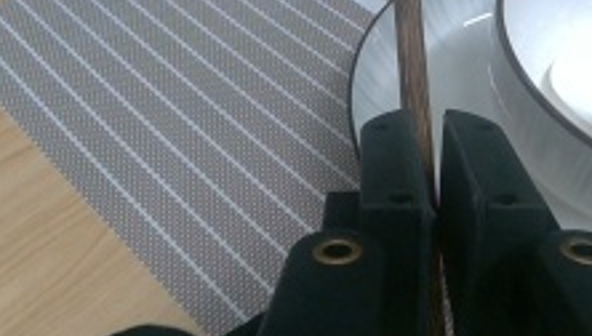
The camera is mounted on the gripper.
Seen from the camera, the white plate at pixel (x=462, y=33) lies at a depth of 9.8 inches.
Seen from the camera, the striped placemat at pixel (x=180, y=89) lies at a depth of 10.2 inches.
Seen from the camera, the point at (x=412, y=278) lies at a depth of 3.1 inches.
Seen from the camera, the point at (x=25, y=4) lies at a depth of 11.8 inches.
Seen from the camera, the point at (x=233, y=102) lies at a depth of 10.0 inches.
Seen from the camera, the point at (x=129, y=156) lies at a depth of 9.6 inches.
